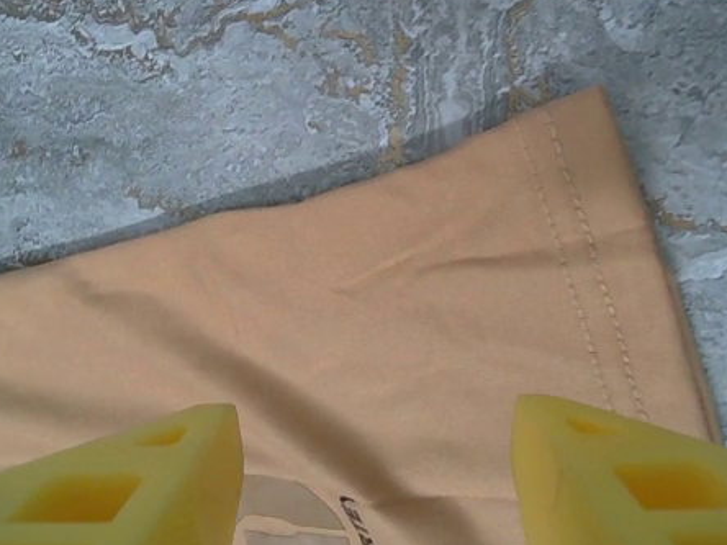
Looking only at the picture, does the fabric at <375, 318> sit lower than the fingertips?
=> no
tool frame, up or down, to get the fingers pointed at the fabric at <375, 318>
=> down
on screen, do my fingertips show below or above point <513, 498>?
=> above
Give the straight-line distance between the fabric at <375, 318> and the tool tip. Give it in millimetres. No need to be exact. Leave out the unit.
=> 66
